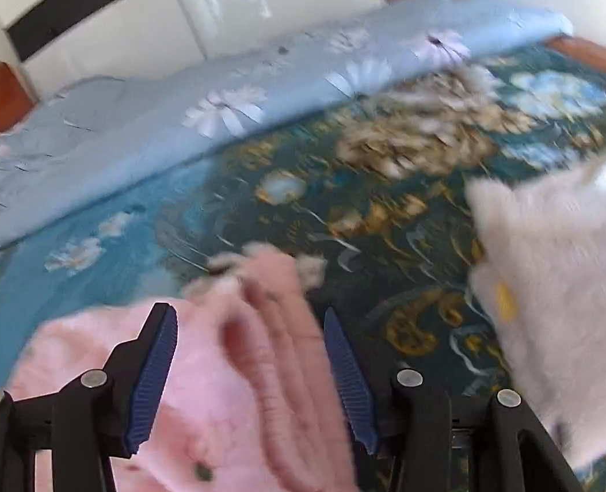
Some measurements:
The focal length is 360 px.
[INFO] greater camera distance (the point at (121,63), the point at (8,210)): The point at (121,63).
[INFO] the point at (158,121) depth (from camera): 80 cm.
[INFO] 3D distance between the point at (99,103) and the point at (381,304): 147 cm.
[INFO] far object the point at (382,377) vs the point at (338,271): The point at (338,271).
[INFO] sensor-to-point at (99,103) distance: 124 cm.
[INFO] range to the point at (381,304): 29 cm.
